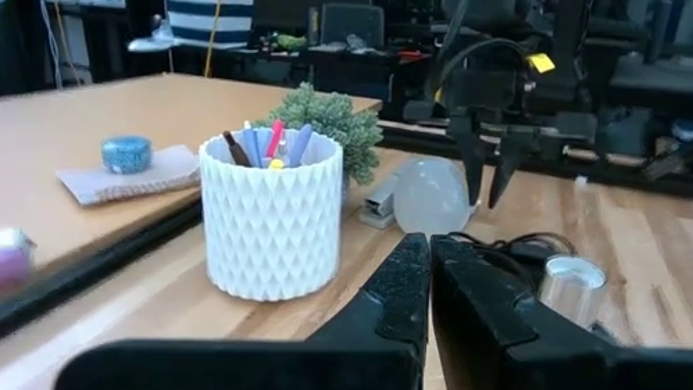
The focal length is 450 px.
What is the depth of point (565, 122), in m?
0.385
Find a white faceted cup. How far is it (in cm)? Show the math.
Location: (272, 208)
Endpoints: (203, 219), (339, 215)
Apparent size = sqrt((339 - 203)^2 + (219 - 215)^2) = 136 px
True size ≈ 11.0 cm
Distance from the camera = focal length * true size / apparent size = 450 * 11.0 / 136 = 36.4 cm
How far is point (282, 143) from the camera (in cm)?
42.1
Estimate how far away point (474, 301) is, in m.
0.070
